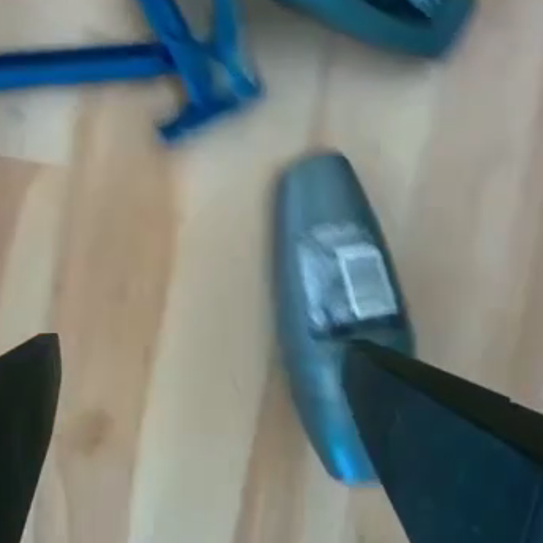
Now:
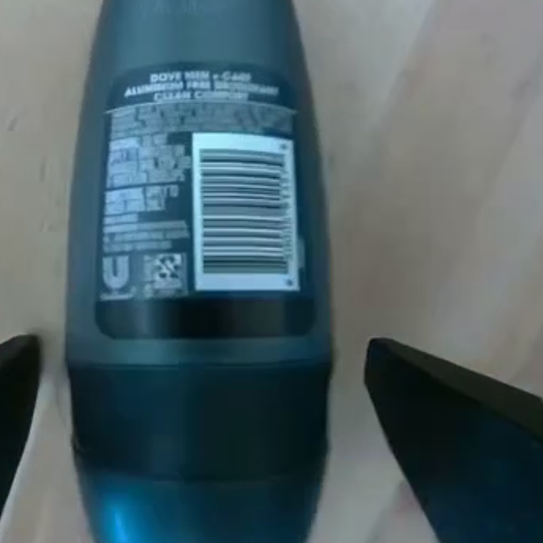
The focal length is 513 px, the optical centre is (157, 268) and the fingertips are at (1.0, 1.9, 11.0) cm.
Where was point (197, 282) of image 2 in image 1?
[355, 311]
